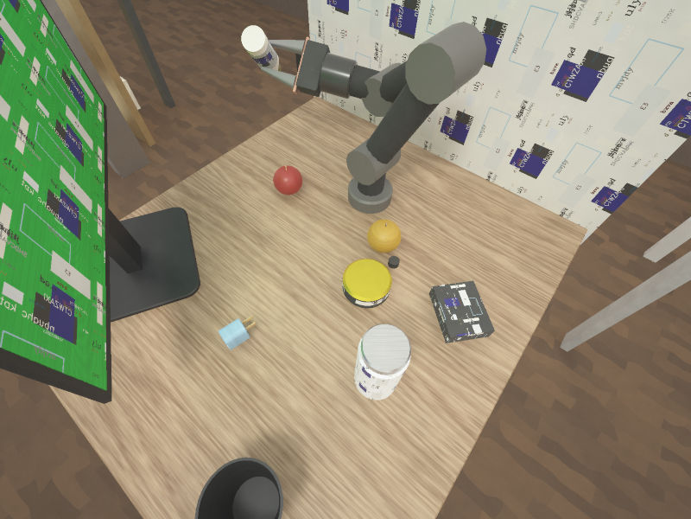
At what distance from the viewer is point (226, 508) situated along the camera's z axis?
40.5 centimetres

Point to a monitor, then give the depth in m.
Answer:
[69, 219], 0.397 m

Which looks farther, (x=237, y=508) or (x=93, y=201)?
(x=93, y=201)

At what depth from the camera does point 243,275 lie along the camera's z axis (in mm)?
611

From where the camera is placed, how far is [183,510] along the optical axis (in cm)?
42.0

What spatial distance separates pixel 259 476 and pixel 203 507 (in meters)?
0.089

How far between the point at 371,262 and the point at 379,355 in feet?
0.747

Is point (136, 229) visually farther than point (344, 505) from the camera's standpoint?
Yes

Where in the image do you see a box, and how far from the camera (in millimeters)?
(460, 311), 547 millimeters

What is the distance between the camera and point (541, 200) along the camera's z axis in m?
0.709

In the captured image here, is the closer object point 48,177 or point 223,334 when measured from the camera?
point 48,177

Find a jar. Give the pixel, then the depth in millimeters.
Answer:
(381, 361), 384 millimeters

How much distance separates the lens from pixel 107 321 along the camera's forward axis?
40.8cm

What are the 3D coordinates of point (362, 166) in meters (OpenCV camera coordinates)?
(0.031, -0.169, 0.611)

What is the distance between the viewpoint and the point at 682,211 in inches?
76.51

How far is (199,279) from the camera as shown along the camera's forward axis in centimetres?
60.2

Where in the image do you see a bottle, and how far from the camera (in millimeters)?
(260, 48), 595 millimeters

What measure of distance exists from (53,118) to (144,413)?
41.7 centimetres

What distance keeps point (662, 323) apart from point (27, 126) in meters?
2.215

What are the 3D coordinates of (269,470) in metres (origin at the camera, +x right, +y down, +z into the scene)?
(-0.084, 0.233, 0.371)

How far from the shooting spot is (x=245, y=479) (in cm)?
43.0
